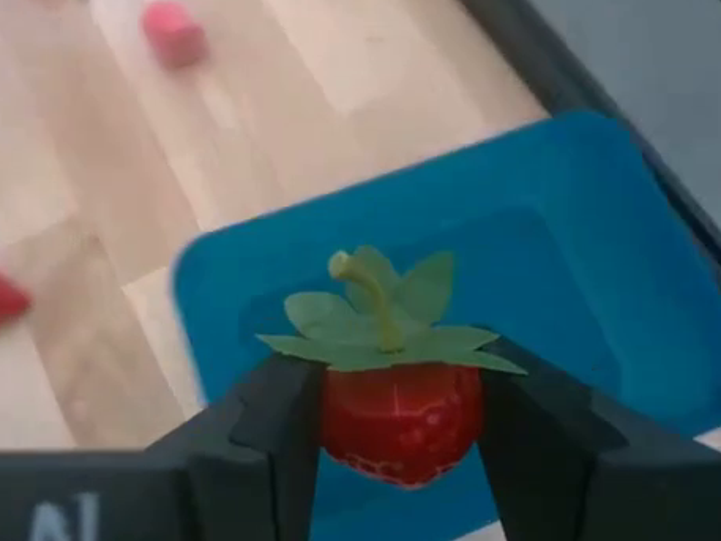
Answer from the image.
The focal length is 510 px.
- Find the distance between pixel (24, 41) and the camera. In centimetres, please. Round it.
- 28 centimetres
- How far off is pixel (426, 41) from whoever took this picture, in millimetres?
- 302 millimetres
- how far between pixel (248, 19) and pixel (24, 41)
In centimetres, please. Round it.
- 13 centimetres
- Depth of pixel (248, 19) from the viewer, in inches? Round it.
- 12 inches
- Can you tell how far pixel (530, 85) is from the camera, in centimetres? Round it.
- 29 centimetres
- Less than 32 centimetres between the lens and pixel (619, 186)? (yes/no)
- yes
